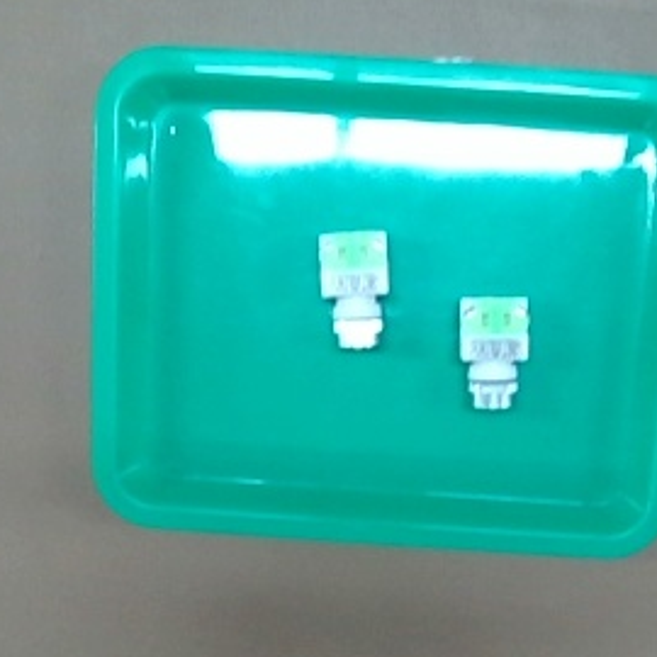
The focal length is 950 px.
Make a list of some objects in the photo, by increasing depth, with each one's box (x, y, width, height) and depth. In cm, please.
white plastic connector: [460, 297, 70, 114], 51.7 cm
white plastic connector: [319, 231, 70, 119], 51.9 cm

